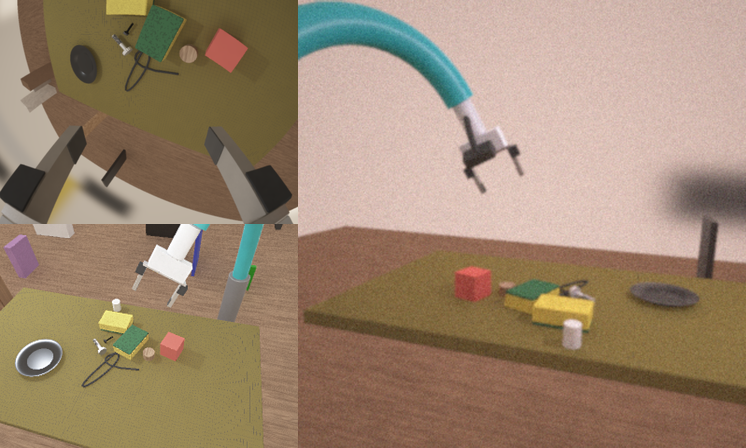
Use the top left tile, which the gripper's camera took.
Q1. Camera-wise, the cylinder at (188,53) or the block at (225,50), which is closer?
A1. block

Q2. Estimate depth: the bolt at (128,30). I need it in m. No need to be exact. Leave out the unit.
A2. 0.29

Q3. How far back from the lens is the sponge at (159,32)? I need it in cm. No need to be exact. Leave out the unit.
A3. 24

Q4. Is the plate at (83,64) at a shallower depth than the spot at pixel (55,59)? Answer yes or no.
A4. Yes.

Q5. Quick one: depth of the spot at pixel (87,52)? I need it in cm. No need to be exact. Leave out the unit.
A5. 38

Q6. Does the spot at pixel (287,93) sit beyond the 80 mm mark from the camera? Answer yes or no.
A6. Yes.

